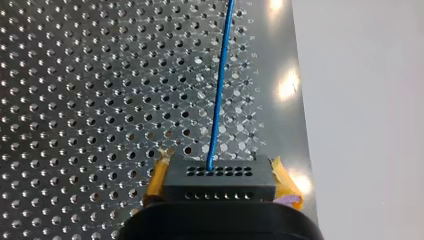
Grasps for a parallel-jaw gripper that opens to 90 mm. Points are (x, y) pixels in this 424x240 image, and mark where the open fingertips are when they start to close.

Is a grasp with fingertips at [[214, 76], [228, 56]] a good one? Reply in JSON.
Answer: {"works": false, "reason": "finger_hits_object"}

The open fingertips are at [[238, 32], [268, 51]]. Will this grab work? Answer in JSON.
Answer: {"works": false, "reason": "misses"}

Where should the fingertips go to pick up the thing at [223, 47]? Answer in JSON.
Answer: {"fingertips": [[208, 64], [233, 68]]}

